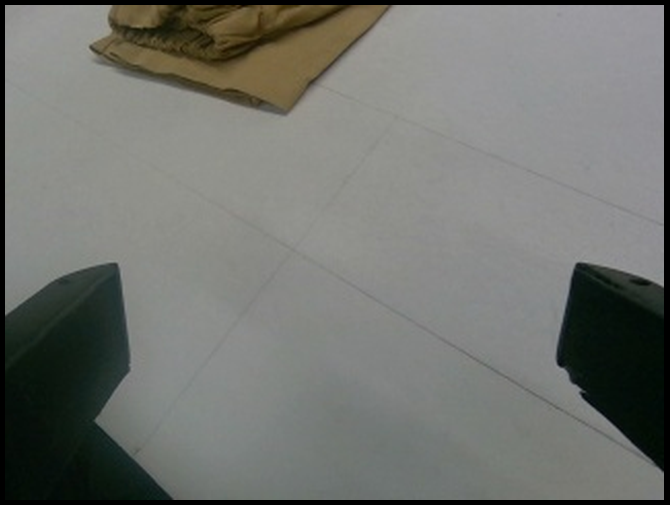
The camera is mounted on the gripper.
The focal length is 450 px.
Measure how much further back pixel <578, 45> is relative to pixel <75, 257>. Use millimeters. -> Estimated 35 mm.
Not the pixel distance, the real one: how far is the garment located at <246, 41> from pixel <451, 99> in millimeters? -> Best guess: 121 mm.
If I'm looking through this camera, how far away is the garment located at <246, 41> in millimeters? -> I'd say 258 mm.
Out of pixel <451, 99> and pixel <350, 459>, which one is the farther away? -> It would be pixel <451, 99>.
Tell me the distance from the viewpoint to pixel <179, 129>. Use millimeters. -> 248 mm, roughly.
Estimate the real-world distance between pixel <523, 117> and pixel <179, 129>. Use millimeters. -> Approximately 183 mm.
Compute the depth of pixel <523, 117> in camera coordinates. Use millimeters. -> Pixel <523, 117> sits about 232 mm away.
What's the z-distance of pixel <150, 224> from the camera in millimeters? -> 221 mm or so.
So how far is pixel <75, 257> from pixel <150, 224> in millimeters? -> It's about 41 mm.
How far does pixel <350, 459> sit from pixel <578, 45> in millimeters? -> About 242 mm apart.
